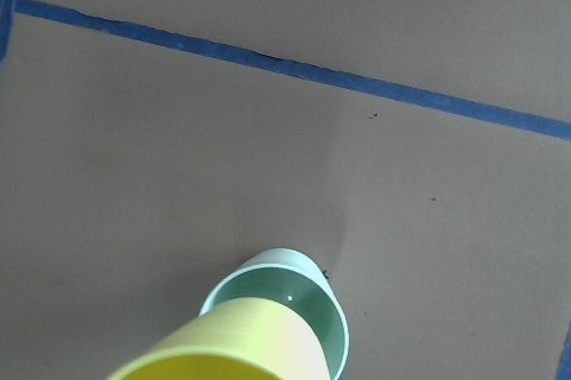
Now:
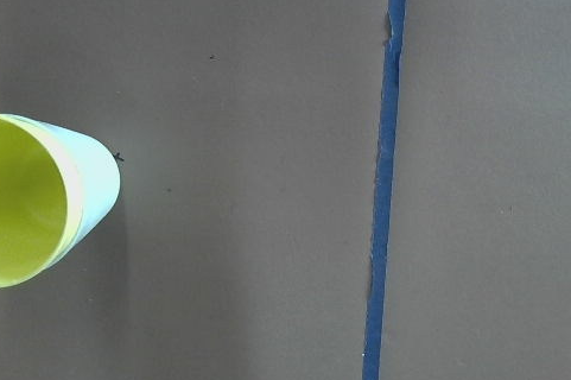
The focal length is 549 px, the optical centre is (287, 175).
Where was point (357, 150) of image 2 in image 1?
[554, 311]
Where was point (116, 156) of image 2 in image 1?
[324, 273]
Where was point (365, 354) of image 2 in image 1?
out of view
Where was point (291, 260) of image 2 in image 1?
out of view
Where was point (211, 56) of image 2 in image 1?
[434, 198]
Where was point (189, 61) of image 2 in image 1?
[411, 199]
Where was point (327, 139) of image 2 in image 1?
[527, 296]
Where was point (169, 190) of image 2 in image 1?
[365, 314]
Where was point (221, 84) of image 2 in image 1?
[437, 226]
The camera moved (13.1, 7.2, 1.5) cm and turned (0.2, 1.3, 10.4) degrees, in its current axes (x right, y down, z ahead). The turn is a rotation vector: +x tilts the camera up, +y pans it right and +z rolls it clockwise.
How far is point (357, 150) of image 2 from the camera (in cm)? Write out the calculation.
Same point in image 1: (554, 311)
Lens distortion: small
Without the rotation = (554, 311) rotated by (-0.2, -1.3, -10.4) degrees = (559, 263)
Shift in x = 559 - 357 = 202 px
Pixels from centre = 559 - 287 = 272 px
Depth = (focal length * move right - pixels from centre * move ahead) / shift = (549 * 13.1 - 272 * 1.5) / 202 = (7191.9 - 408) / 202 = 6783.9 / 202 = 33.6 cm
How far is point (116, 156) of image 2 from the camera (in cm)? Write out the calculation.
Same point in image 1: (324, 273)
Lens distortion: small
Without the rotation = (324, 273) rotated by (-0.2, -1.3, -10.4) degrees = (329, 268)
Shift in x = 329 - 116 = 213 px
Pixels from centre = 329 - 287 = 42 px
Depth = (focal length * move right - pixels from centre * move ahead) / shift = (549 * 13.1 - 42 * 1.5) / 213 = (7191.9 - 63) / 213 = 7128.9 / 213 = 33.5 cm
